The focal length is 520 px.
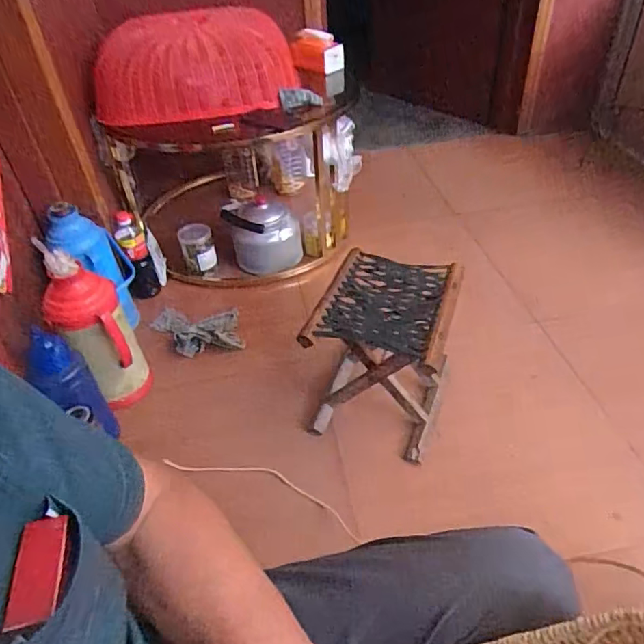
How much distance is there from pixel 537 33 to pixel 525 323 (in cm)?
126.0

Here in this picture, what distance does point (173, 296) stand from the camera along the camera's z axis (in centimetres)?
152.1

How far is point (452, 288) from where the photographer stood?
1.054 m

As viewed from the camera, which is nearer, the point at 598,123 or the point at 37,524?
the point at 37,524

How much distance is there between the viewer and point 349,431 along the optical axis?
3.743 ft

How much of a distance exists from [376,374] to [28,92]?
95.9 cm

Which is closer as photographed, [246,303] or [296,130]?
[296,130]

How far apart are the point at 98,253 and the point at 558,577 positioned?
1143 millimetres

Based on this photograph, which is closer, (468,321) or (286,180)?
(468,321)

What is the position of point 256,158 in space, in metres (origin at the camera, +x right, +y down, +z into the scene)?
(-0.235, -0.581, 1.854)

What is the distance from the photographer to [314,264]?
1606 millimetres

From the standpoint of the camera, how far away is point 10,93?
3.676 ft

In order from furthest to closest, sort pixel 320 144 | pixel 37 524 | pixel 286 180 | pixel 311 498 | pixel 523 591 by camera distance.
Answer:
pixel 286 180 > pixel 320 144 > pixel 311 498 > pixel 523 591 > pixel 37 524

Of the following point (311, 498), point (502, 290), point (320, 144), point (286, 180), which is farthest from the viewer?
point (286, 180)

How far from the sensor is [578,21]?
2.104 meters

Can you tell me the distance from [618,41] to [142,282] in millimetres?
1931

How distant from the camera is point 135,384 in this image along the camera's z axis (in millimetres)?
1209

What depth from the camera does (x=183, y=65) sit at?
1335mm

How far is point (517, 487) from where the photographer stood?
3.353ft

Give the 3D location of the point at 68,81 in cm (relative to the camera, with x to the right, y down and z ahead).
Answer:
(-71.0, -67.4, 145.9)

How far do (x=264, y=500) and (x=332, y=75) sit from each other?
1.242 metres

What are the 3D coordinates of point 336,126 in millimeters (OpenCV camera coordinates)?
(38, -510, 1359)

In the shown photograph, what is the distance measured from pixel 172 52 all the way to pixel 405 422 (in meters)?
1.077
